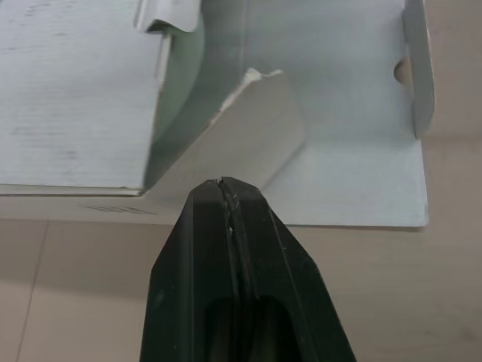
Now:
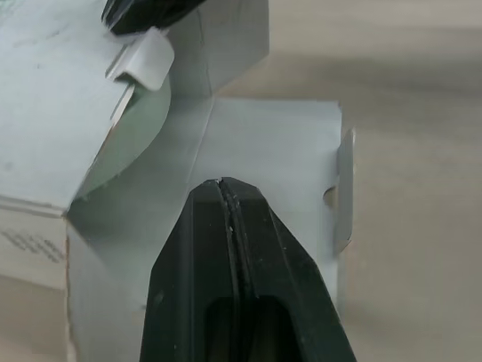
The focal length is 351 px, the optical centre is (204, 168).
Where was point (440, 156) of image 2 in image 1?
out of view
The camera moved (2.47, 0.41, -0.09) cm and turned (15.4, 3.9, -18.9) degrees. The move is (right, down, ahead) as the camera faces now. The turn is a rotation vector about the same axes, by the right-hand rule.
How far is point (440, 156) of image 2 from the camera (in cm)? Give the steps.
Same point in image 1: out of view, so can't triangulate
Depth ≈ 19.6 cm
